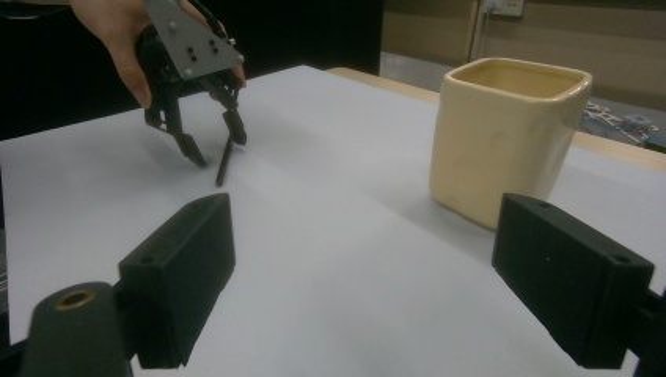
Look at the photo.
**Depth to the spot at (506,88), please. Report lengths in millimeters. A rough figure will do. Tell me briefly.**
Roughly 284 mm from the viewpoint.

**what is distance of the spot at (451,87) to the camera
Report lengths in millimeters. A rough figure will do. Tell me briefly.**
The camera is 241 mm from the spot at (451,87).

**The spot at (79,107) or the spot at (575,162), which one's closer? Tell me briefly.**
The spot at (575,162) is closer.

